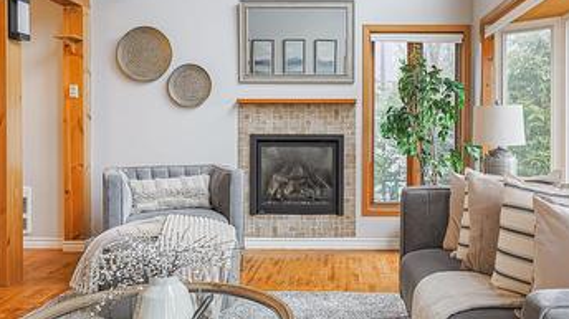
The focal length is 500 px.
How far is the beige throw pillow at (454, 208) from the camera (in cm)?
249.4
